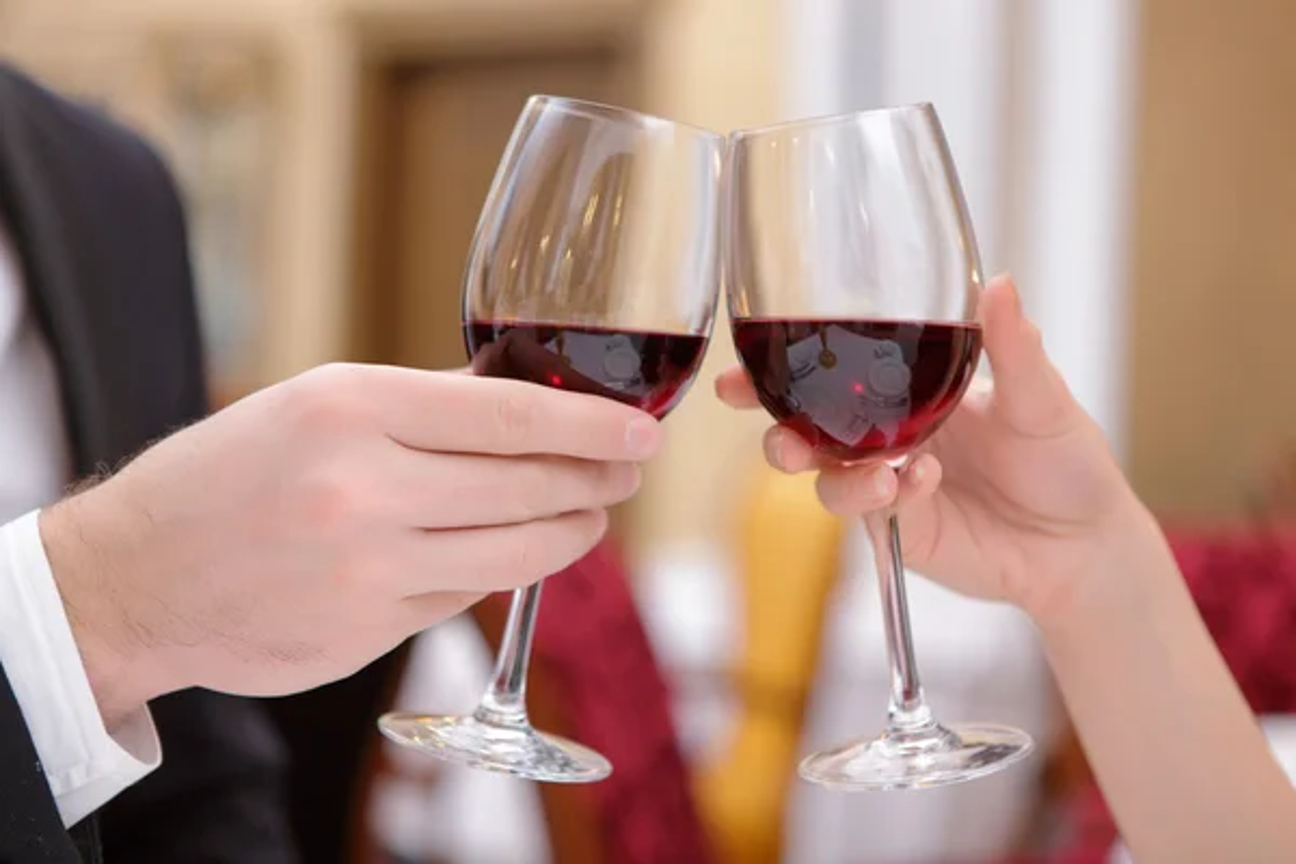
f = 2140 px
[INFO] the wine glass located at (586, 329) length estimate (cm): 20
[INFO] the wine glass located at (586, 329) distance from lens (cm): 65
